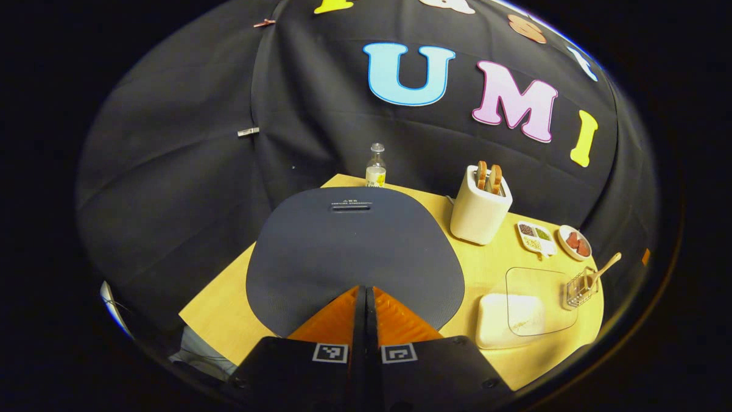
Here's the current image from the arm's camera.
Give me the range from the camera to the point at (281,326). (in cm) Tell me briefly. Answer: Depth: 11.2 centimetres.
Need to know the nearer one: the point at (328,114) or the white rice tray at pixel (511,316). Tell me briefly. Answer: The white rice tray at pixel (511,316), by the look of it.
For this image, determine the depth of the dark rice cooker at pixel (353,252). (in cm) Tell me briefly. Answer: 17.6 centimetres from the camera.
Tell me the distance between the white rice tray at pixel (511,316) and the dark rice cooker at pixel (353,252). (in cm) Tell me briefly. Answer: My estimate is 38.3 centimetres.
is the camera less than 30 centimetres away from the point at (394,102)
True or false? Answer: false
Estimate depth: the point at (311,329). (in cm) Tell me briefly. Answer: Close to 8.4 centimetres.
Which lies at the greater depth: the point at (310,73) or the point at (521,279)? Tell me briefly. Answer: It would be the point at (310,73).
